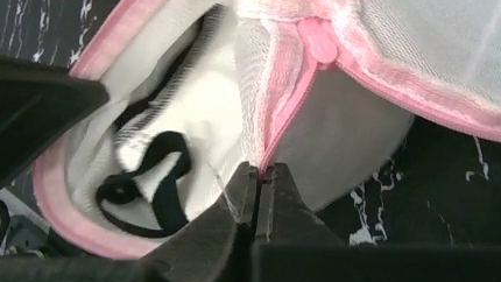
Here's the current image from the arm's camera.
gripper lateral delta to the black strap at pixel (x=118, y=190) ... left 0.07 m
